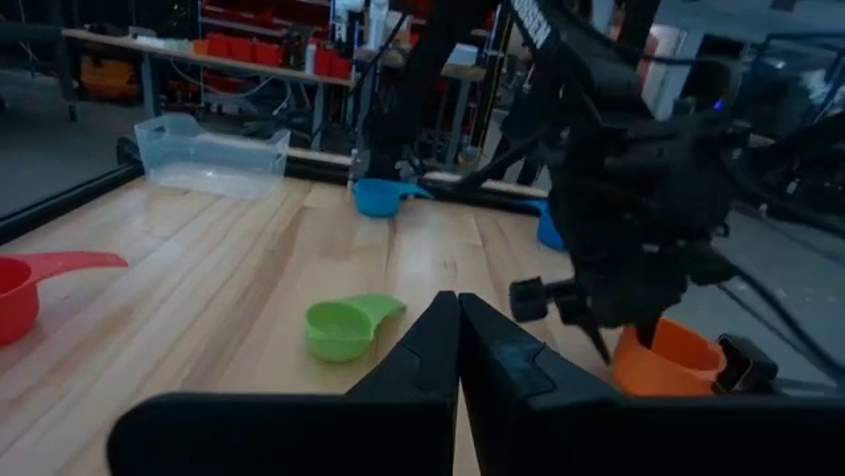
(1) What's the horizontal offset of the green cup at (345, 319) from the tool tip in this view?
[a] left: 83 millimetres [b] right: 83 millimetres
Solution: [a]
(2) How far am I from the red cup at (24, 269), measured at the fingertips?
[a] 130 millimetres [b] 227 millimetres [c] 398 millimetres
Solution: [c]
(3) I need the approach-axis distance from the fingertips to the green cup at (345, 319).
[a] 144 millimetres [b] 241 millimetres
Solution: [b]
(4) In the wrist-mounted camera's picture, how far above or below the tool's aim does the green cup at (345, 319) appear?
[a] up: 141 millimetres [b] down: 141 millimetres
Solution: [b]
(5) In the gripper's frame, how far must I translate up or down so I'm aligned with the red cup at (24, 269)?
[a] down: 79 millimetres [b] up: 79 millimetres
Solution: [a]
